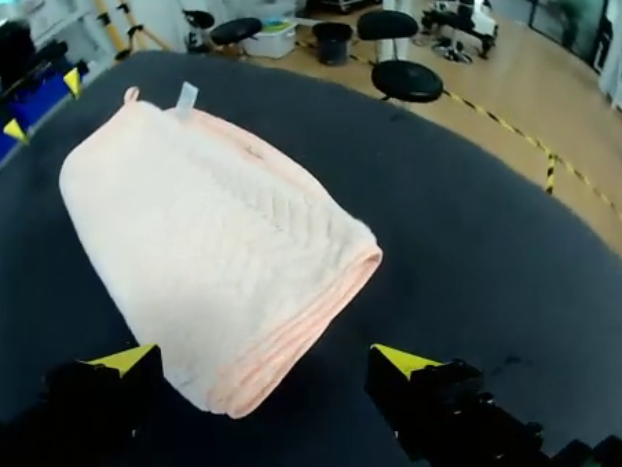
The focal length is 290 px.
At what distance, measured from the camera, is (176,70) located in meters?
0.451

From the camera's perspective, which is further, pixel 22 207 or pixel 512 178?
pixel 22 207

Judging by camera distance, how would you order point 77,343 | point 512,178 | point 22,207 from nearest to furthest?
point 77,343
point 512,178
point 22,207

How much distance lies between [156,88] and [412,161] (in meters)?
0.445

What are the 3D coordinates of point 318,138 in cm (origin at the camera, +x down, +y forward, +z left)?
(-10.3, 30.4, -1.0)

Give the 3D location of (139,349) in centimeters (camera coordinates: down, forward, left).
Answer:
(4.1, 8.5, 6.0)

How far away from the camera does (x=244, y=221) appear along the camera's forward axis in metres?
0.208

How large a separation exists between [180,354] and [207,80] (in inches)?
16.91

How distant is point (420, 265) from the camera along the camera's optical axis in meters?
0.216

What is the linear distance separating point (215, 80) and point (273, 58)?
1.653 m

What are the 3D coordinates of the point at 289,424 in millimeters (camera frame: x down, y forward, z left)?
(126, 161, 10)

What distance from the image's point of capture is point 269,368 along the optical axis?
0.152 metres

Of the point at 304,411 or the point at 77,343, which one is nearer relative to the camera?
the point at 304,411

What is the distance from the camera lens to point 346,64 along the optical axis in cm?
163.1

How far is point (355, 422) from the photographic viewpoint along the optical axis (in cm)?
15.9

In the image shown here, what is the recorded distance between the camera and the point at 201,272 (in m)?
0.187

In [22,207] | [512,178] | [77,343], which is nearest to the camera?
[77,343]

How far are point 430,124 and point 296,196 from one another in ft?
0.672

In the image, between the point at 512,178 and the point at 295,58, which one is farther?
the point at 295,58

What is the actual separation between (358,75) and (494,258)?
1.663 meters

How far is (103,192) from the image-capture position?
244mm

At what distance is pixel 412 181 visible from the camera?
26.2 centimetres

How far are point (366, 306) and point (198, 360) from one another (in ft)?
0.394
